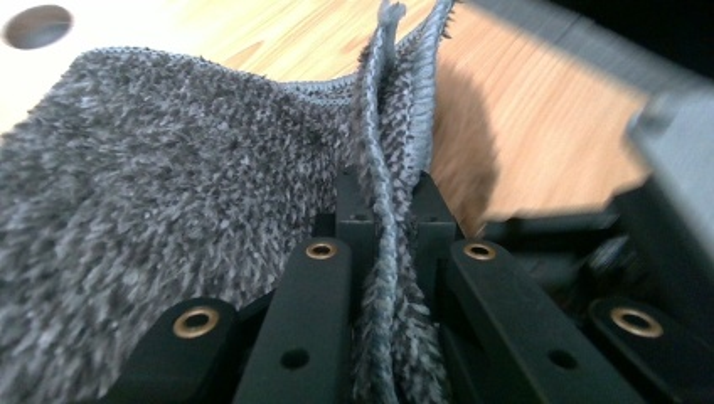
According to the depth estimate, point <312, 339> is 5 cm from the camera.
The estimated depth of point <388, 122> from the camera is 11 cm.
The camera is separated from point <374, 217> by 9 cm.
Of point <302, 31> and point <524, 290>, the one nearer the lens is point <524, 290>.
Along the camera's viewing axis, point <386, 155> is 10 cm out.
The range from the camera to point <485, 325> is 6 cm.
